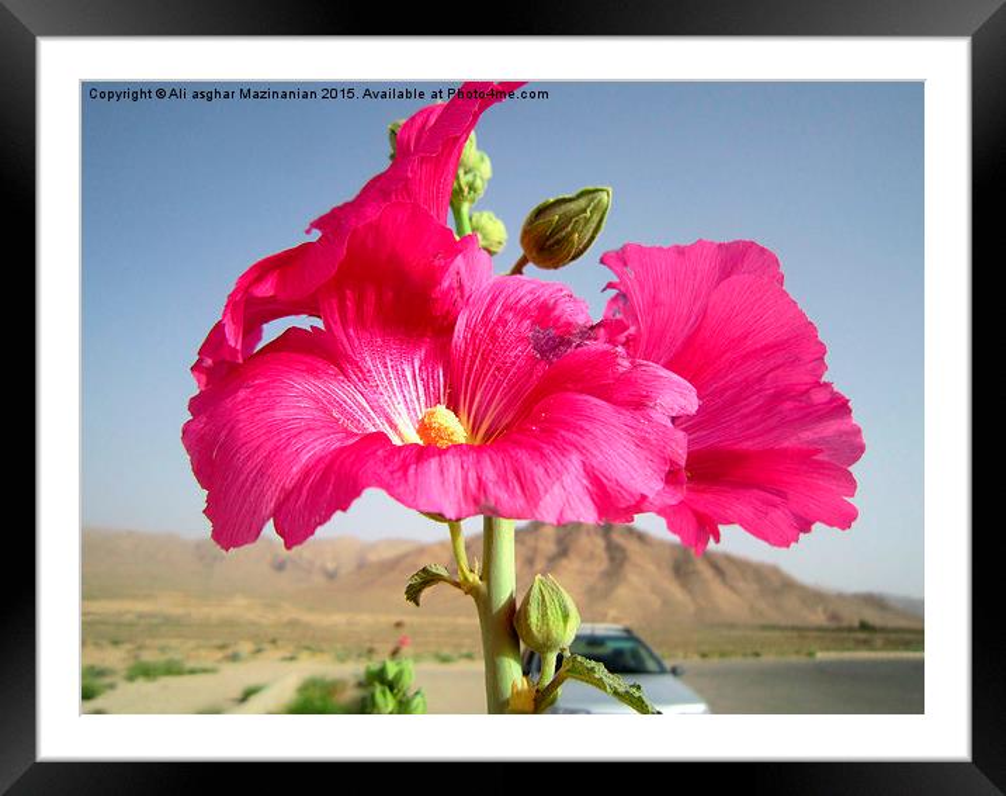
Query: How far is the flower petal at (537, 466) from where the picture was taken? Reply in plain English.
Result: The depth is 29.1 centimetres.
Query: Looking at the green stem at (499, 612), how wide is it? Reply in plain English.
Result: My estimate is 0.7 centimetres.
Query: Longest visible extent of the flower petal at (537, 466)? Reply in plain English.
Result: It's 6.0 centimetres long.
